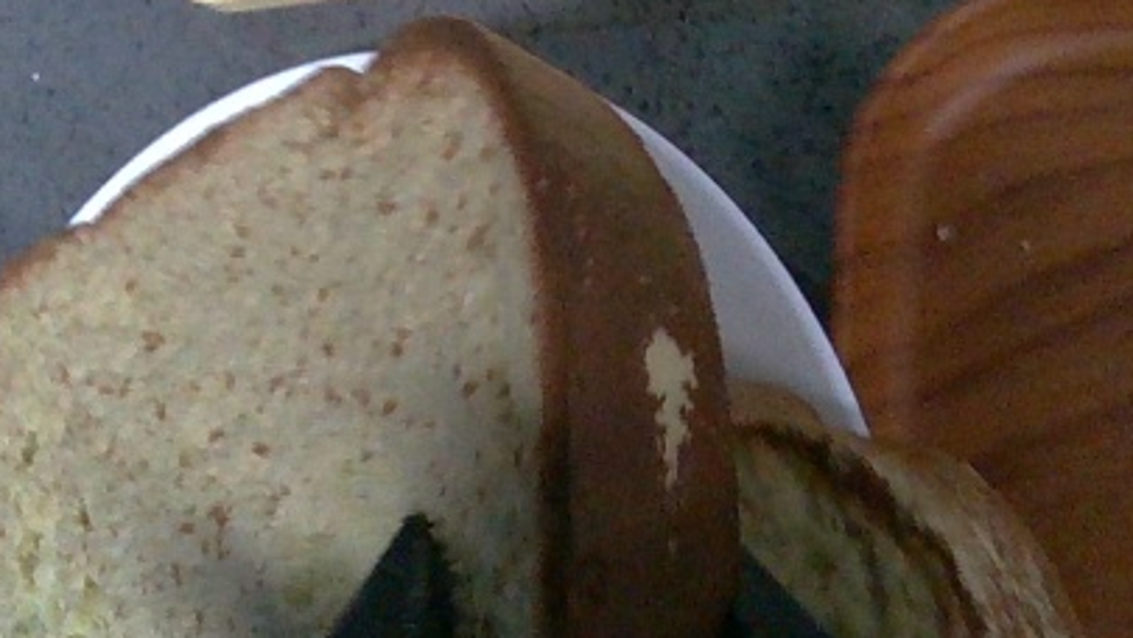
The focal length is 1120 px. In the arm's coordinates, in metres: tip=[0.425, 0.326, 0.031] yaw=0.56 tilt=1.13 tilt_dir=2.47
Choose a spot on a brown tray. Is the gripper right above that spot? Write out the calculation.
Brown tray: pixel (1106, 233)
Where the gripper would land: (563, 553)
Gap right in the picture ≈ 0.047 m
Gap up in the picture ≈ 0.054 m
Picture right, in the arm's axes = (cos(yaw), sin(yaw)) = (cos(0.56), sin(0.56)) = (0.847, 0.531)
Picture up, in the arm's axes = (-sin(yaw), cos(yaw)) = (-0.531, 0.847)
Move = gap right * picture right + gap up * picture up = 0.047 * (0.847, 0.531) + 0.054 * (-0.531, 0.847) = (0.011, 0.071) m
Target = tip + move = (0.425, 0.326) + (0.011, 0.071) = (0.436, 0.397) m
Length of the move = sqrt(0.011^2 + 0.071^2) = 0.072 m
Lined up (within 0.02 m)? 0.072 >= 0.02, so no
